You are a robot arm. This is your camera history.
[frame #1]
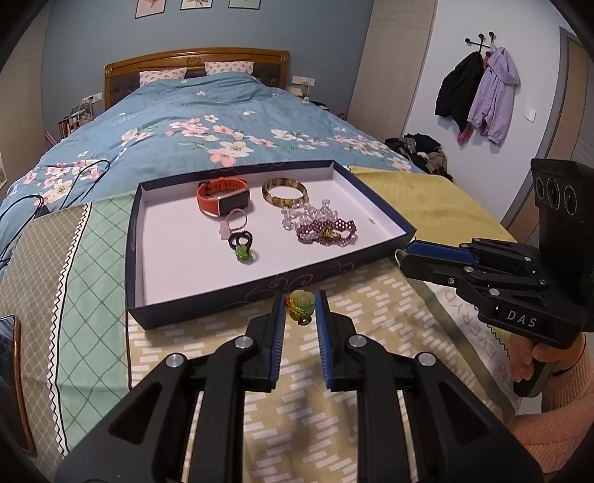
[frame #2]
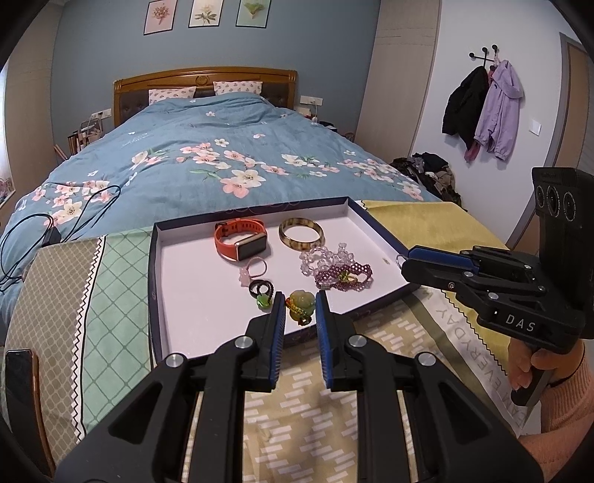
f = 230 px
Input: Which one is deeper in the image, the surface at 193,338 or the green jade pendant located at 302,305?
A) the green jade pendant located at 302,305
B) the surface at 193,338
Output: B)
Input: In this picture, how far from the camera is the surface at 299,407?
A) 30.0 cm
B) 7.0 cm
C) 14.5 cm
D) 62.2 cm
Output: C)
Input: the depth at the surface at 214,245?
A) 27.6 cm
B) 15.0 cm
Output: A)
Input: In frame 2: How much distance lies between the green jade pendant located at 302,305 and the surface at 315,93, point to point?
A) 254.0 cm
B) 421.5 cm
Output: A)
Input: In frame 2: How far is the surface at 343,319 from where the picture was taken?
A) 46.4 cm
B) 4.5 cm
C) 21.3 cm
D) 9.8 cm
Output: D)
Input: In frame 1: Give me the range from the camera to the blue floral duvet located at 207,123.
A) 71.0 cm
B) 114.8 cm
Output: A)
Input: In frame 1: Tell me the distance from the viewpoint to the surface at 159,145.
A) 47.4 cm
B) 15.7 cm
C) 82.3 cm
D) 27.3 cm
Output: A)
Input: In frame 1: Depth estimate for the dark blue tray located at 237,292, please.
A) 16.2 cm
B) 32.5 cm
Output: A)
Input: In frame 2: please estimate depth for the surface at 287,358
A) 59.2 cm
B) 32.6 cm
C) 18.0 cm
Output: C)
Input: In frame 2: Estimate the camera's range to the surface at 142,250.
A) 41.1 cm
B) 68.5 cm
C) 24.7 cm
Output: C)
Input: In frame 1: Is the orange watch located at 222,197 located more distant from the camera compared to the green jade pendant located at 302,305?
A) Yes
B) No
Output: A)
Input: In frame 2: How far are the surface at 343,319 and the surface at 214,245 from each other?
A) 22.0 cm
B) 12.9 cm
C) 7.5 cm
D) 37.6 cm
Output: A)
